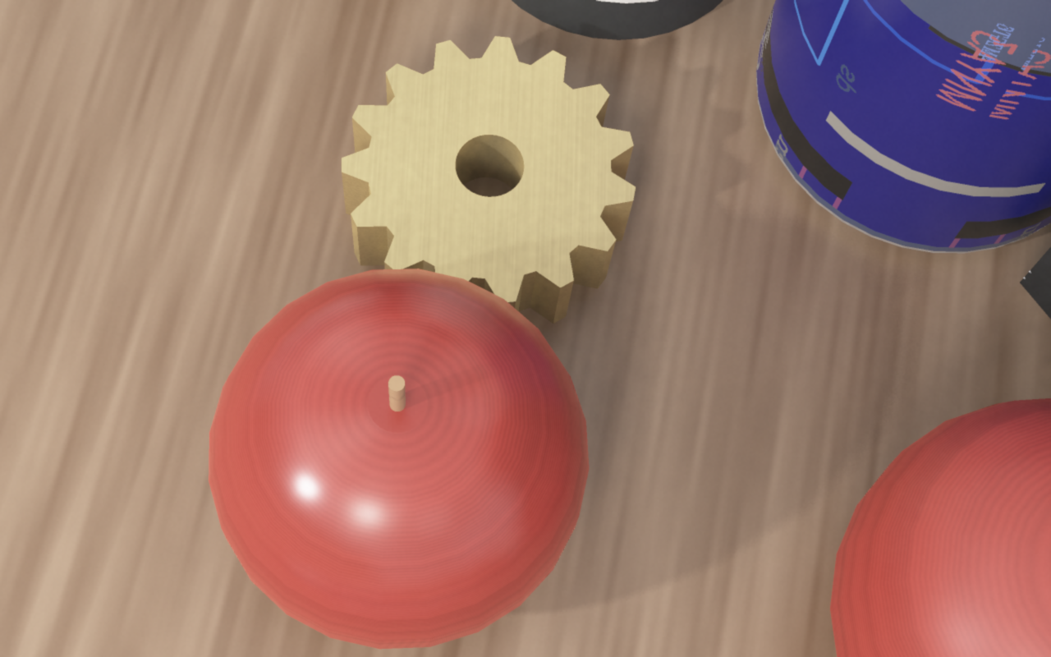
- I want to know how far pixel (591,96) is from the camera. [cm]
- approximately 33.4 cm
- I want to know how far pixel (823,155) is from the camera. [cm]
- approximately 33.0 cm
- I want to know how far pixel (877,456) is from the camera. [cm]
- approximately 33.1 cm
